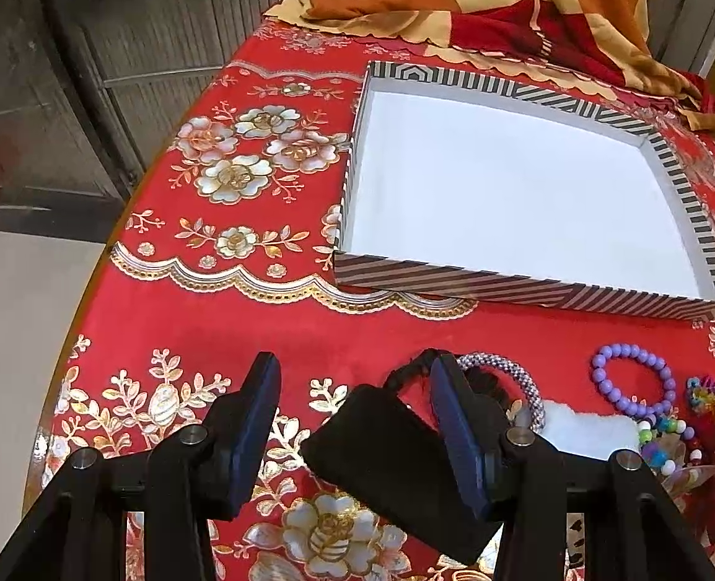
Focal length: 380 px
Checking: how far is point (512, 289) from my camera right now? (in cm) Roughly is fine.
22cm
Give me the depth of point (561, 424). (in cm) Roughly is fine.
17cm
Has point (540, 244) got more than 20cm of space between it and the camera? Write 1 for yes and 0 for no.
1
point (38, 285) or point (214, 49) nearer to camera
point (214, 49)
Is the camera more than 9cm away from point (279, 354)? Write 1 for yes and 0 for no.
1
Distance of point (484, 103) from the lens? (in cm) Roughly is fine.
34cm
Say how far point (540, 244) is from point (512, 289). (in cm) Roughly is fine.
7cm
